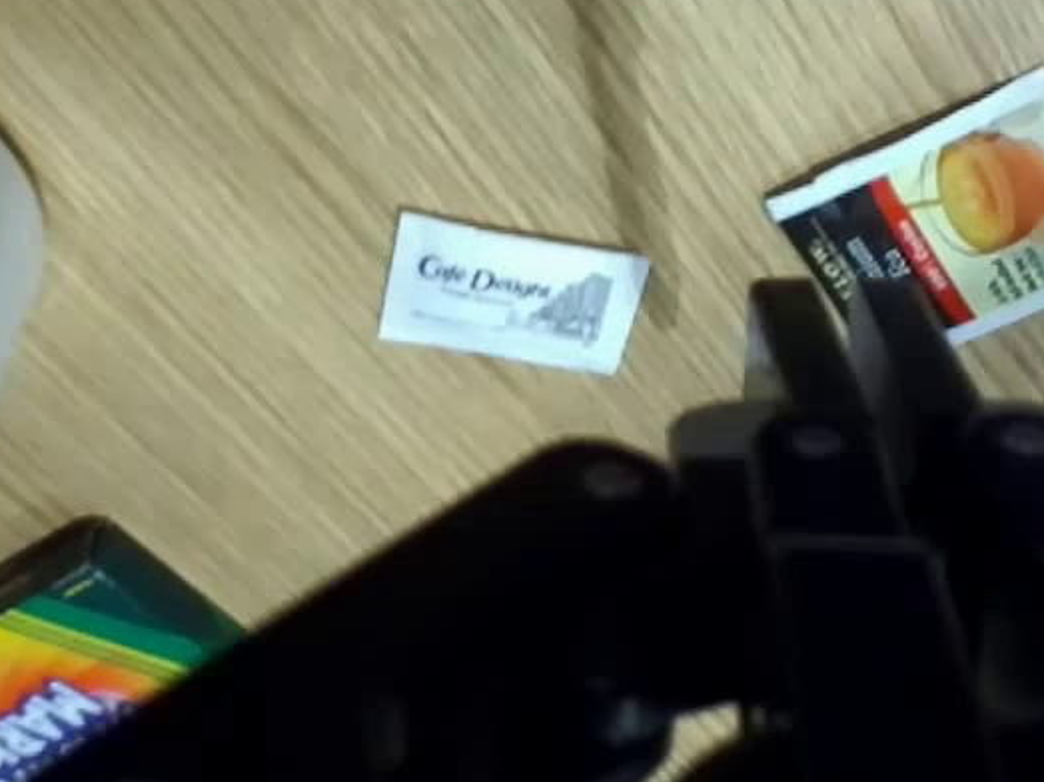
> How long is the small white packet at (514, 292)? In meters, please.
0.058 m
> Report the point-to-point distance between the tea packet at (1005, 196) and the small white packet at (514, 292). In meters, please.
0.109 m
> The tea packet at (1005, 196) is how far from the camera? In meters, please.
0.309 m
